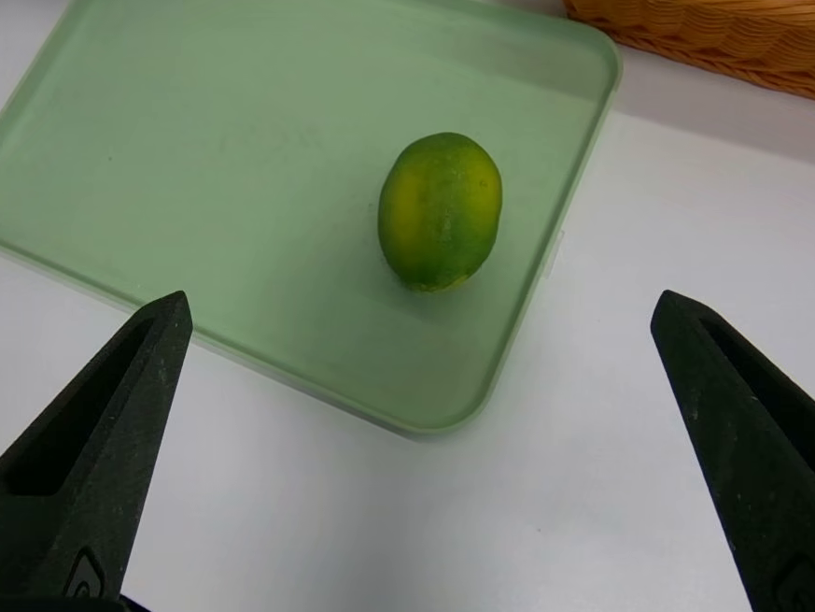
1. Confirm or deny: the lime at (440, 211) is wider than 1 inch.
yes
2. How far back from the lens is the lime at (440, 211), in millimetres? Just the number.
291
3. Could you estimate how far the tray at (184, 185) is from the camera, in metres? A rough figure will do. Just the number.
0.39
